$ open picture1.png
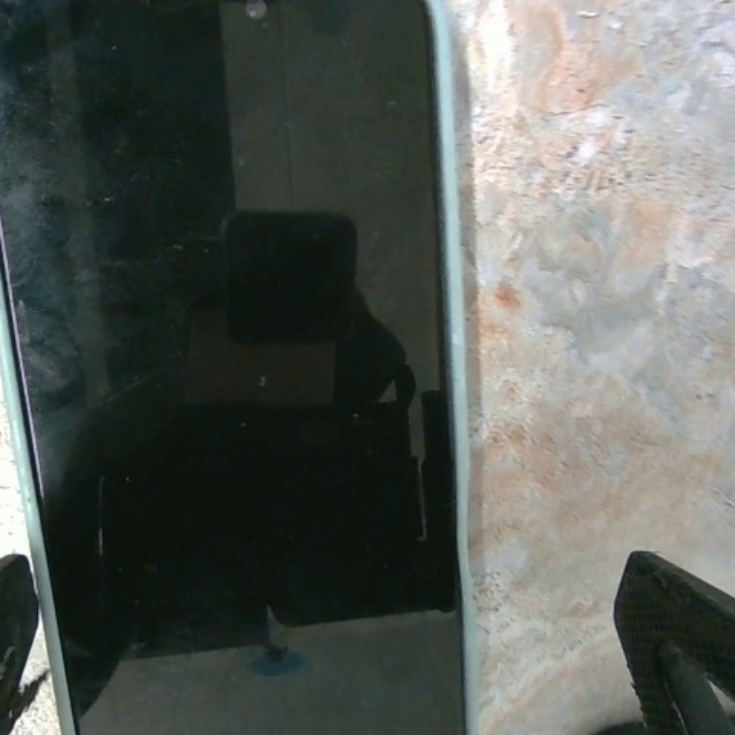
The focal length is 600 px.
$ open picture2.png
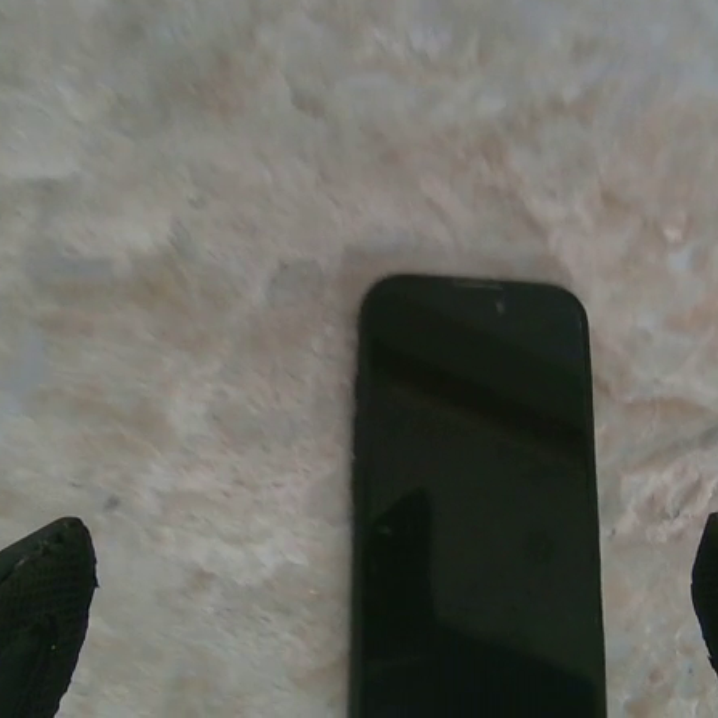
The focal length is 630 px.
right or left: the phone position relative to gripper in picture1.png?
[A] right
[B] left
B
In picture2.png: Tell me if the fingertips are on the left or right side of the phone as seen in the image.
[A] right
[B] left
B
